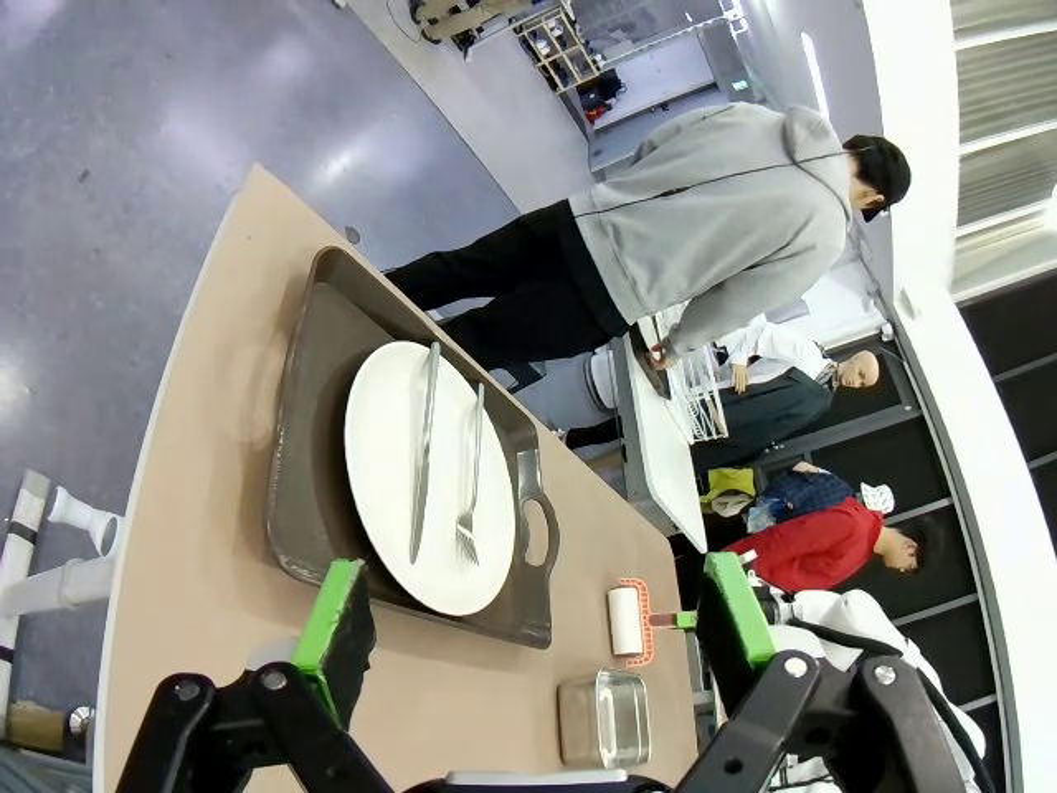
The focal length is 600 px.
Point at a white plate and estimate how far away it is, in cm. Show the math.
Location: (387, 395)
Edges: (392, 344), (466, 614)
Span in the image = √((466 - 392)² + (614 - 344)²) = 280 px
Physical span ≈ 24.9 cm
Distance from the camera = focal length · physical span / span in the image = 600 · 24.9 / 280 = 53.4 cm
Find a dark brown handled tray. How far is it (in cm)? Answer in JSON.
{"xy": [350, 314], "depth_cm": 52.3}
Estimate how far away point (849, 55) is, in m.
2.53
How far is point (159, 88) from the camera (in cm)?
128.3
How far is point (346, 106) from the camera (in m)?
2.15
